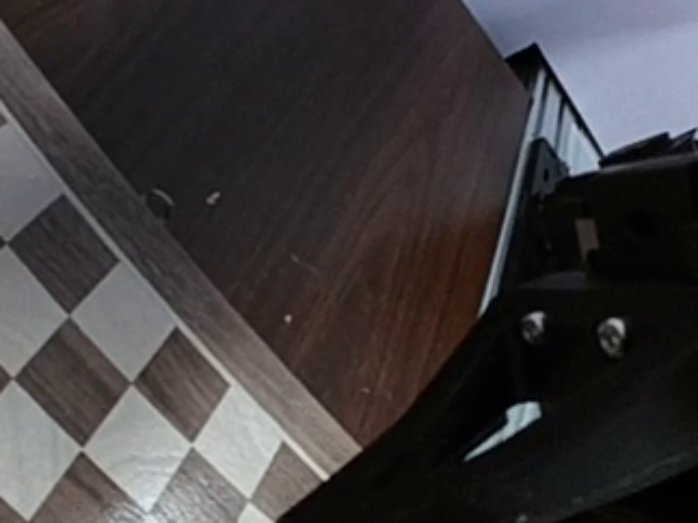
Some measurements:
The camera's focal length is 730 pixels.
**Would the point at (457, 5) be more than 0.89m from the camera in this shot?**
no

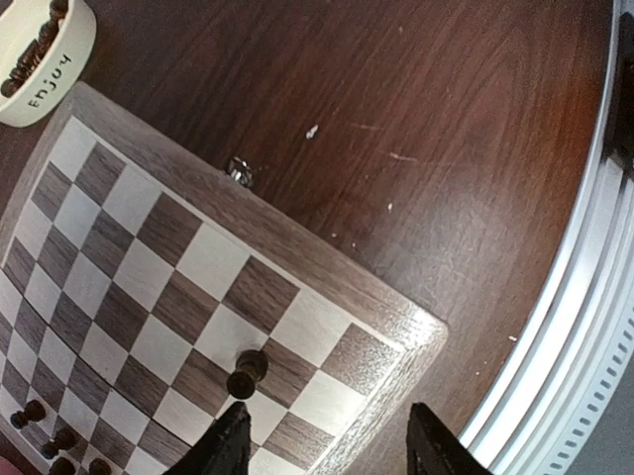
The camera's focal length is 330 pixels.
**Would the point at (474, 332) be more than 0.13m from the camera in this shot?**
yes

